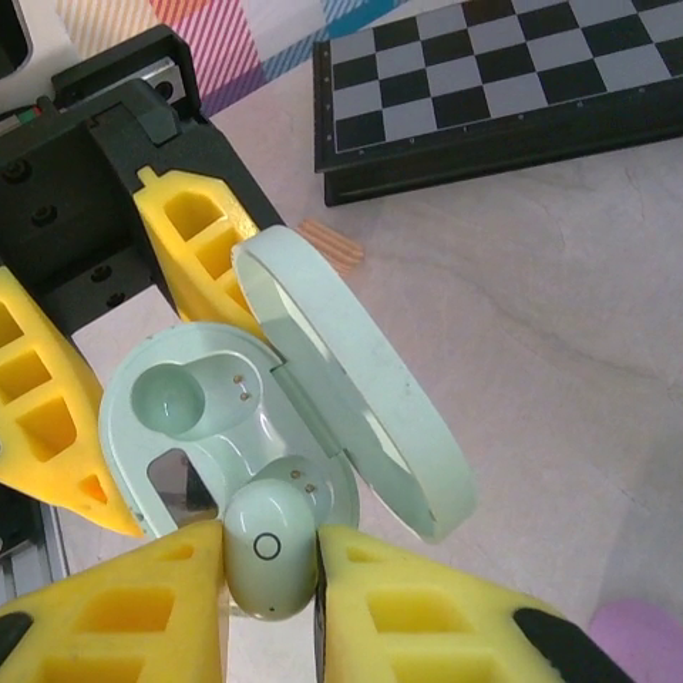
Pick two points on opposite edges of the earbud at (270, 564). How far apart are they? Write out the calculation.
Physical span ≈ 2.1 cm
Opposite edges: (270, 478), (270, 619)
Span in pixels = 619 - 478 = 141 px
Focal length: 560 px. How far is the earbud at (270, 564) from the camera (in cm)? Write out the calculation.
Depth = focal length × physical span / span in pixels = 560 × 2.1 / 141 = 8.3 cm
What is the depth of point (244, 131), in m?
0.573
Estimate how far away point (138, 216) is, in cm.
13.0
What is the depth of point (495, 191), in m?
0.437
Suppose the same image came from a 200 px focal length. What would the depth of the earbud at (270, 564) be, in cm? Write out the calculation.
Depth = focal length × physical span / span in pixels = 200 × 2.1 / 141 = 3.0 cm
